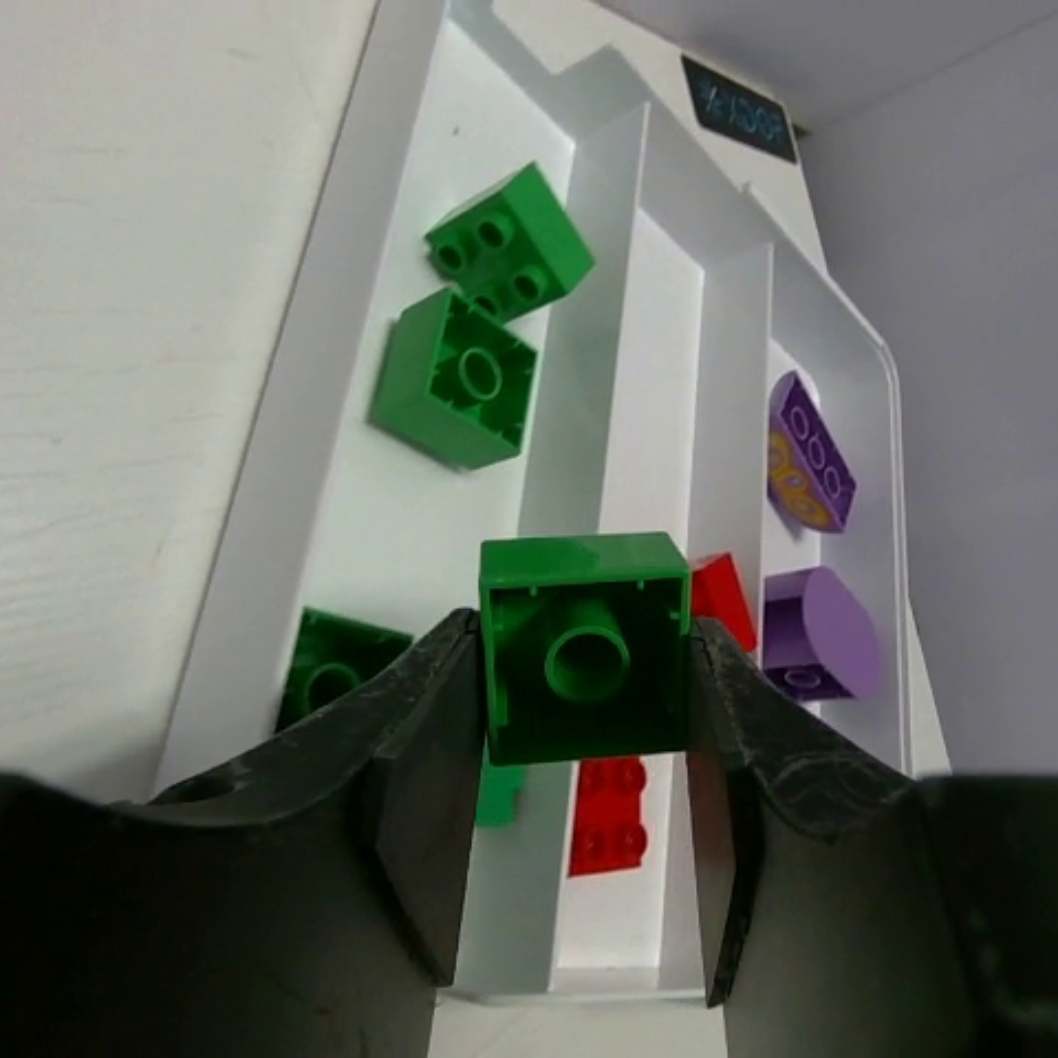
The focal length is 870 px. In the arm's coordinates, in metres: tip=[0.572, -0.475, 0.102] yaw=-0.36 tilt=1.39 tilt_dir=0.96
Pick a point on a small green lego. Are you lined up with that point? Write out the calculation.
Small green lego: pixel (583, 611)
Where the gripper would land, going straight down: (587, 634)
Error right in the image ≈ -0.015 m
Error up in the image ≈ -0.001 m
Image right, in the arm's axes = (cos(yaw), sin(yaw)) = (cos(-0.36), sin(-0.36)) = (0.936, -0.352)
Image up, in the arm's axes = (-sin(yaw), cos(yaw)) = (0.352, 0.936)
Move = error right · image right + error up · image up = -0.015 · (0.936, -0.352) + (-0.001) · (0.352, 0.936) = (-0.014, 0.004) m
Goal = tip + move = (0.572, -0.475) + (-0.014, 0.004) = (0.558, -0.471) m
Length of the move = √((-0.014)² + 0.004²) = 0.015 m
Lined up (within 0.02 m)? 0.015 < 0.02, so yes
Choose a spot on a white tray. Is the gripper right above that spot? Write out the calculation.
White tray: pixel (702, 303)
Where the gripper would land, going straight down: (587, 634)
Error right in the image ≈ 0.137 m
Error up in the image ≈ 0.176 m
Image right, in the arm's axes = (cos(yaw), sin(yaw)) = (cos(-0.36), sin(-0.36)) = (0.936, -0.352)
Image up, in the arm's axes = (-sin(yaw), cos(yaw)) = (0.352, 0.936)
Move = error right · image right + error up · image up = 0.137 · (0.936, -0.352) + 0.176 · (0.352, 0.936) = (0.190, 0.117) m
Goal = tip + move = (0.572, -0.475) + (0.190, 0.117) = (0.762, -0.358) m
Length of the move = √(0.190² + 0.117²) = 0.223 m
Lined up (within 0.02 m)? 0.223 ≥ 0.02, so no
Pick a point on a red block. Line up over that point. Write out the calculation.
Red block: pixel (719, 596)
Where the gripper would land, going straight down: (587, 634)
Error right in the image ≈ 0.104 m
Error up in the image ≈ 0.040 m
Image right, in the arm's axes = (cos(yaw), sin(yaw)) = (cos(-0.36), sin(-0.36)) = (0.936, -0.352)
Image up, in the arm's axes = (-sin(yaw), cos(yaw)) = (0.352, 0.936)
Move = error right · image right + error up · image up = 0.104 · (0.936, -0.352) + 0.040 · (0.352, 0.936) = (0.111, 0.001) m
Goal = tip + move = (0.572, -0.475) + (0.111, 0.001) = (0.683, -0.474) m
Length of the move = √(0.111² + 0.001²) = 0.111 m
Already lined up (within 0.02 m)? 0.111 ≥ 0.02, so no
